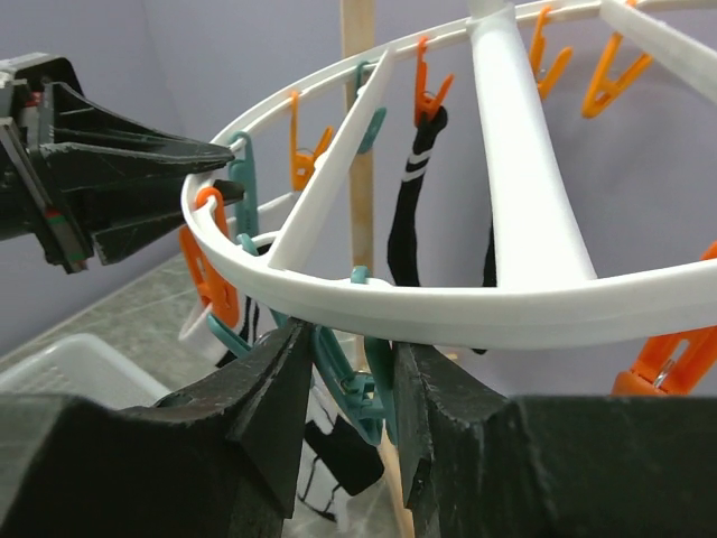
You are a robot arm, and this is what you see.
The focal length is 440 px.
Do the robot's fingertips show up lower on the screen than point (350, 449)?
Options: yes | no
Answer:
no
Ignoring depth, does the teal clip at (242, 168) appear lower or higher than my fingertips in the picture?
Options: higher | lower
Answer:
higher
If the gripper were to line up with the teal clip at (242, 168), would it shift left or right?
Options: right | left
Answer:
left
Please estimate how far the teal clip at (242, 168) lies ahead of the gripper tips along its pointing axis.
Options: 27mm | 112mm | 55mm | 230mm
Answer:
112mm
